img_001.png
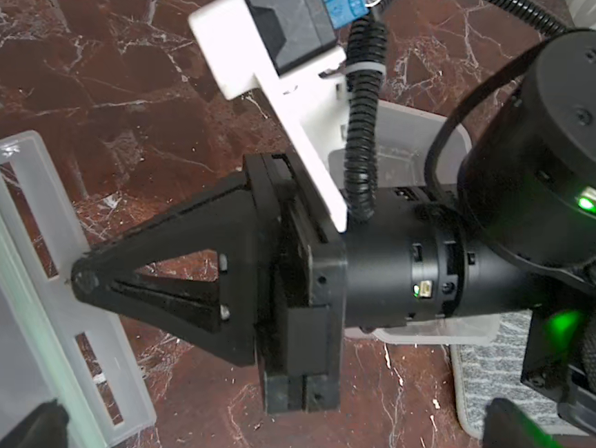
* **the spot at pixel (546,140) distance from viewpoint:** 14 cm
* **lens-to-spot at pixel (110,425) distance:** 22 cm
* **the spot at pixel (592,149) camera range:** 13 cm
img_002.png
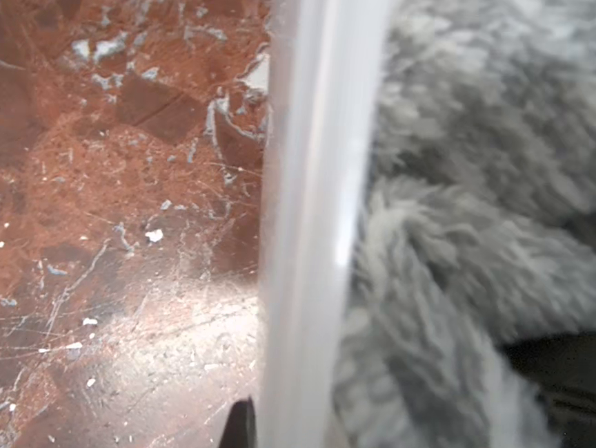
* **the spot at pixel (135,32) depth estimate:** 17 cm
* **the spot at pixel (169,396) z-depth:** 21 cm
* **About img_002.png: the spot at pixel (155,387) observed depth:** 21 cm
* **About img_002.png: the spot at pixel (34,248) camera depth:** 18 cm
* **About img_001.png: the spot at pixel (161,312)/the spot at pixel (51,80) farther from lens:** the spot at pixel (51,80)
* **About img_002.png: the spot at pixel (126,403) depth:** 21 cm
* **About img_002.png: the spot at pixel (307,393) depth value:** 7 cm
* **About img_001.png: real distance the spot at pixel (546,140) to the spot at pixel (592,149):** 1 cm
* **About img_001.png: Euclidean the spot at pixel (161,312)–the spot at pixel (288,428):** 21 cm
